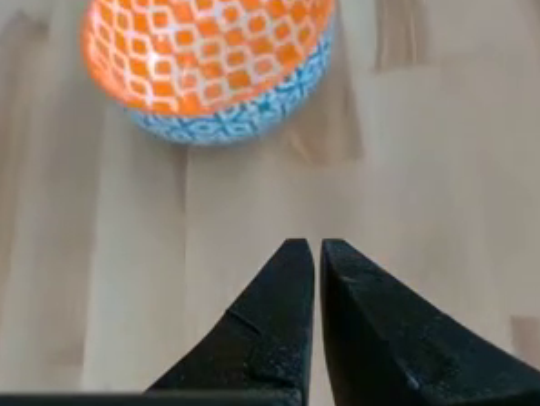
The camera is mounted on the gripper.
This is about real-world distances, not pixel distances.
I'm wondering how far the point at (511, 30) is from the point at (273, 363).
0.27m
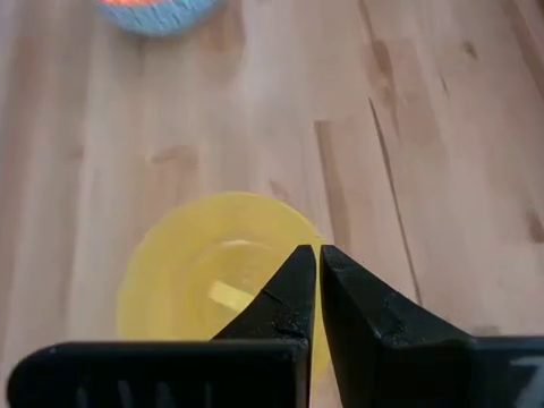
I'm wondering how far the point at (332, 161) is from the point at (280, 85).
0.08m
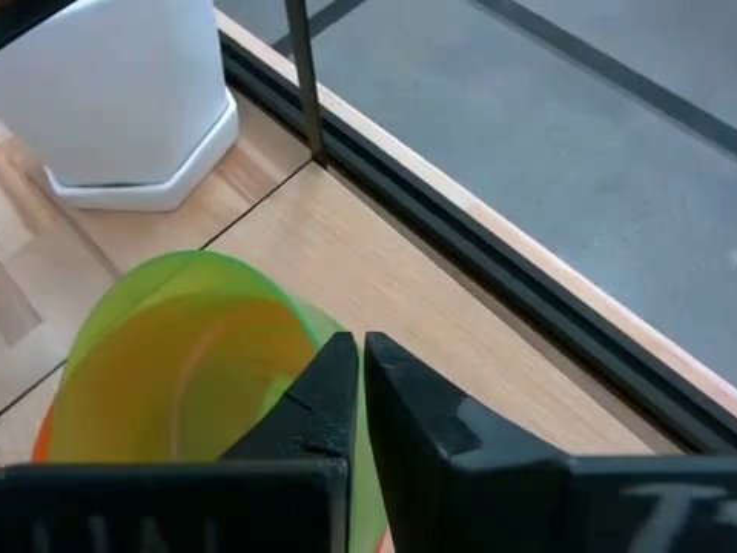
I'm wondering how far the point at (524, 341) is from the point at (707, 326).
1.08m
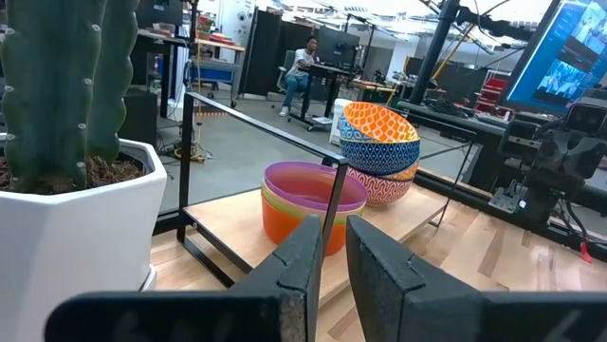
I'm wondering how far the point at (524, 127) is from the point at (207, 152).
2.71m
